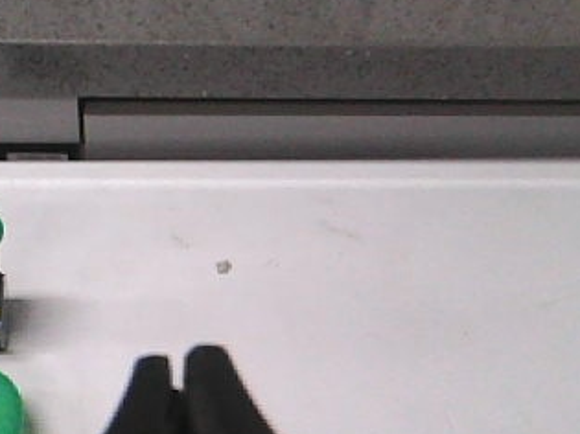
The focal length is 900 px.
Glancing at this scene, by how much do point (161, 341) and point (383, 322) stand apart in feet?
0.402

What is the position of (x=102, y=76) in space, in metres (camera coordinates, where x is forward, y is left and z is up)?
(0.521, 0.110, 0.083)

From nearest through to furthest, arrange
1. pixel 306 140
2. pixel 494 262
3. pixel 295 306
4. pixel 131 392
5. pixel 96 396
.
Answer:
pixel 131 392 → pixel 96 396 → pixel 295 306 → pixel 494 262 → pixel 306 140

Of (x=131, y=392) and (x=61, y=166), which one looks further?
(x=61, y=166)

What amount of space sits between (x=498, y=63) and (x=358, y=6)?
89mm

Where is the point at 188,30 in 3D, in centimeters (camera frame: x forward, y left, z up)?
(52.4, 5.9, 11.0)

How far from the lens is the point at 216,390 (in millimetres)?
101

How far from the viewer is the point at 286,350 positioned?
487 mm

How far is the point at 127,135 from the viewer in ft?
1.876

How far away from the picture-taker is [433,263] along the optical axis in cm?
54.7

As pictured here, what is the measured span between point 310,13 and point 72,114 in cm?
15.9

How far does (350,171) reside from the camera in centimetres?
59.7

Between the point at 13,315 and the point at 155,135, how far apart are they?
156 mm

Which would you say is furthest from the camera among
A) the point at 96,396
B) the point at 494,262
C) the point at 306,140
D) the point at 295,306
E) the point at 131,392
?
the point at 306,140

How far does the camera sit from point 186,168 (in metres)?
0.582

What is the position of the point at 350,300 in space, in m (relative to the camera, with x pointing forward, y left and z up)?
(0.518, -0.033, -0.046)

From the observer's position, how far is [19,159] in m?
0.572

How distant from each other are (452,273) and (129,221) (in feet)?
0.625

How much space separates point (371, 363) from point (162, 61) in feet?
0.672

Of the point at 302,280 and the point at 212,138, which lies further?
the point at 212,138

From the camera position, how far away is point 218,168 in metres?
0.585

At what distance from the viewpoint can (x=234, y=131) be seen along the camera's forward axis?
1.902 feet

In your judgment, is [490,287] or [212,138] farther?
[212,138]
